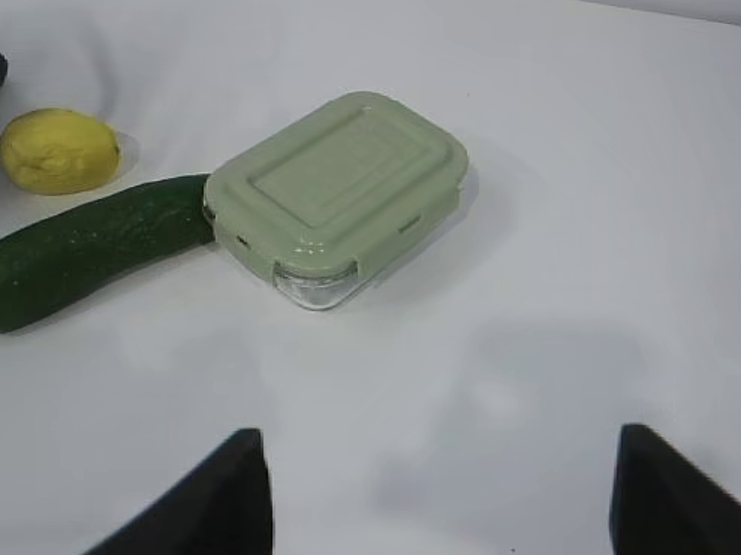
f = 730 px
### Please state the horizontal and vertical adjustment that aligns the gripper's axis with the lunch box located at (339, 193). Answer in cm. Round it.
5 cm left, 3 cm down

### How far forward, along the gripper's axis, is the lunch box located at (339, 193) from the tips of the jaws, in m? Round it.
0.29 m

